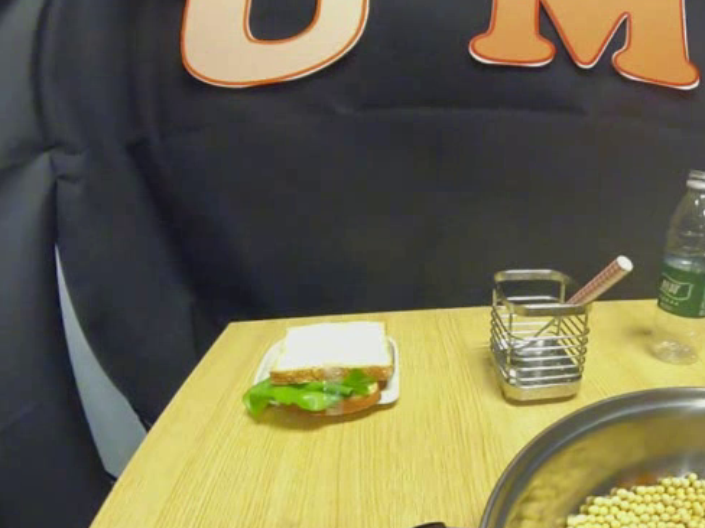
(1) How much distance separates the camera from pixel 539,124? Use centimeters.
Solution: 59.1 centimeters.
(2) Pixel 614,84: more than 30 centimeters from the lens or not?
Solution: Yep.
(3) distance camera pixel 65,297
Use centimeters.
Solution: 64.4 centimeters.
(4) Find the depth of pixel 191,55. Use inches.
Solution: 23.2 inches.
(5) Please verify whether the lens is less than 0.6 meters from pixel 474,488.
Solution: Yep.
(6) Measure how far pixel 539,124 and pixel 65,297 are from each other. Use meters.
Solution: 0.768 meters.
